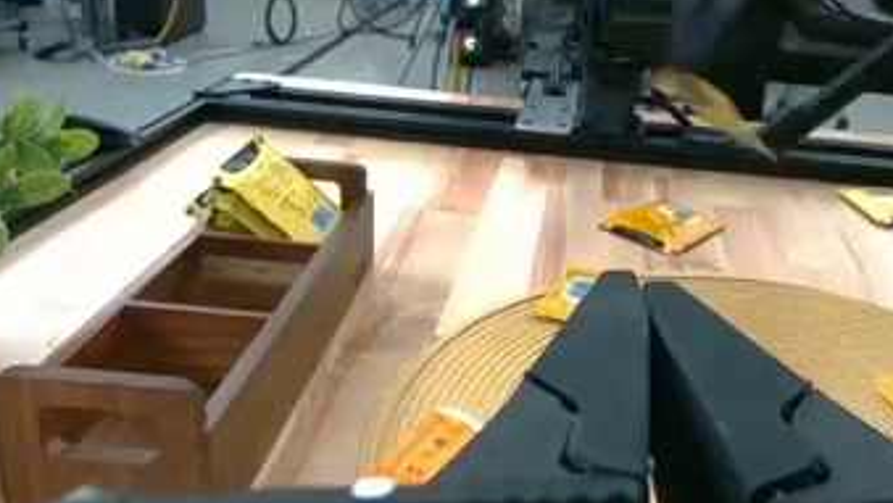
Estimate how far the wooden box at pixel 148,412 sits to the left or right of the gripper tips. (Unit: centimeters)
It's 15.4 centimeters to the left.

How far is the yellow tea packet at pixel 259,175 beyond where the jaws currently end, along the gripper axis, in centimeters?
35.0 centimeters from the fingertips.

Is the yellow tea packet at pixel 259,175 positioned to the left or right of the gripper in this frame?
Going by the photo, left.

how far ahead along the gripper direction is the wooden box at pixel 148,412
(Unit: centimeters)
14.4 centimeters forward.

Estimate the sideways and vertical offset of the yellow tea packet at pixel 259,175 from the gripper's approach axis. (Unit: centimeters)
It's 18.8 centimeters to the left and 11.2 centimeters down in the gripper's frame.

